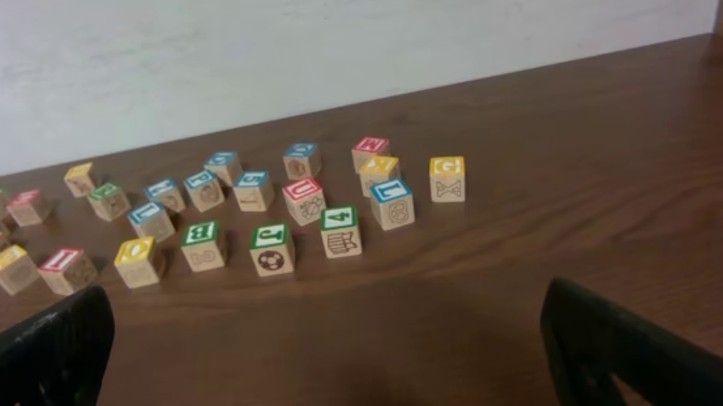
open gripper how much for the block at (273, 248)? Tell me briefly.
The width across the block at (273, 248) works out to 1.4 in.
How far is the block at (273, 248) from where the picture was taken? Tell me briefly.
The distance from the camera to the block at (273, 248) is 13.3 in.
